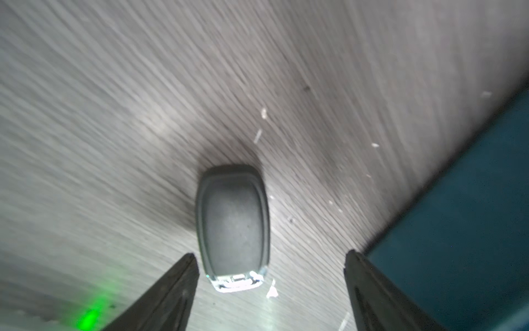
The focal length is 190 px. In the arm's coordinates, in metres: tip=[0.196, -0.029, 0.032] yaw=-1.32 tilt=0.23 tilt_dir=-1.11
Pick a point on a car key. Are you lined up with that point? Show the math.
Car key: pixel (233, 226)
Going straight down, the gripper lands at: (267, 261)
Error right in the picture ≈ -0.016 m
Error up in the picture ≈ 0.022 m
Picture right, in the arm's axes = (cos(yaw), sin(yaw)) = (cos(-1.32), sin(-1.32)) = (0.248, -0.969)
Picture up, in the arm's axes = (-sin(yaw), cos(yaw)) = (0.969, 0.248)
Move = error right × picture right + error up × picture up = -0.016 × (0.248, -0.969) + 0.022 × (0.969, 0.248) = (0.017, 0.021) m
Target = tip + move = (0.196, -0.029) + (0.017, 0.021) = (0.213, -0.008) m
Length of the move = √(0.017² + 0.021²) = 0.027 m
Lined up (within 0.02 m)? 0.027 ≥ 0.02, so no
